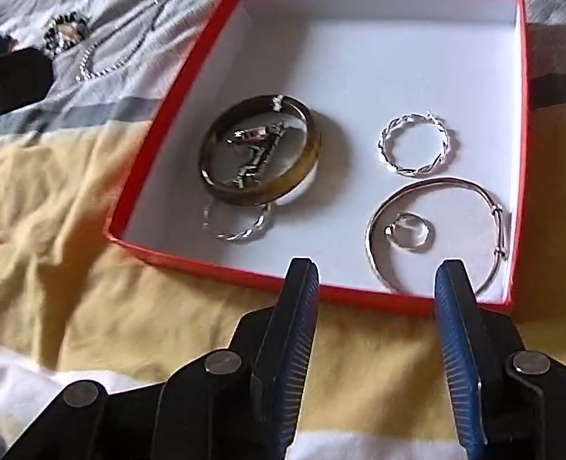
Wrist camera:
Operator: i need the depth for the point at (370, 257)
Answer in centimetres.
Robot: Its depth is about 22.9 cm.
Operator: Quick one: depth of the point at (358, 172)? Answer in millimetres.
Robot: Depth: 254 mm.
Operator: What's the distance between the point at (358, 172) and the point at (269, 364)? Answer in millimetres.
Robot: Straight line: 180 mm.
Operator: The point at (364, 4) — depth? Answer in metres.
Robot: 0.292 m.
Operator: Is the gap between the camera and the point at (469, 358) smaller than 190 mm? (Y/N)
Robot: Y
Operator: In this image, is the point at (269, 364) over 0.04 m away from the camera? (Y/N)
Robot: Y
